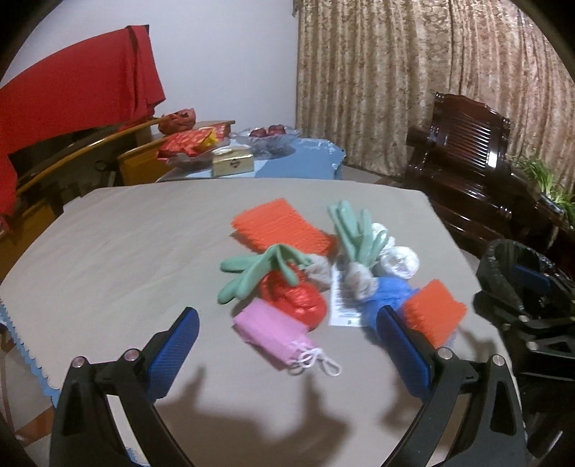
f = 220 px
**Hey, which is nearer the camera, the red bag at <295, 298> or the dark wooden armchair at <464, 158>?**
The red bag

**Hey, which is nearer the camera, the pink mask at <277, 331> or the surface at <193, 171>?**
The pink mask at <277, 331>

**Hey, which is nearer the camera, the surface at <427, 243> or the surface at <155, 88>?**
The surface at <427, 243>

